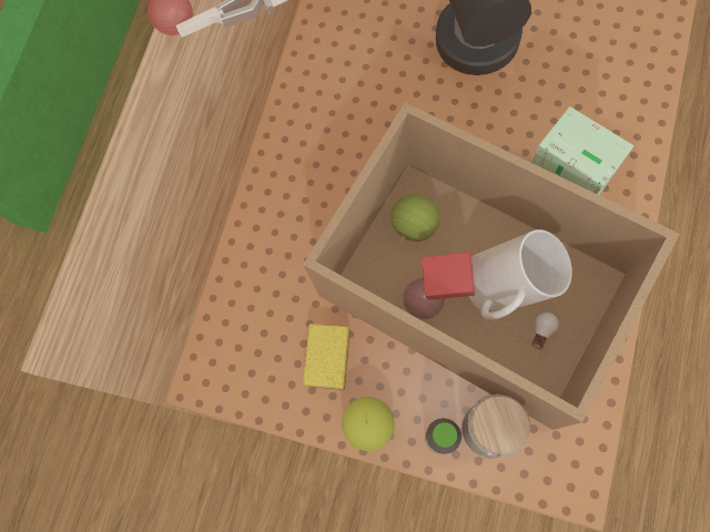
If I'm looking through this camera, how far away is the mug near x=510, y=279? Report lengths in centimeters.

90.2 cm

Give the depth of the box near x=448, y=276 relative to the camera. Report lengths in centimeters.

93.4 cm

Can you measure the bulb near x=545, y=328 to the mug near x=510, y=279? Report lengths in centimeters.

12.0 cm

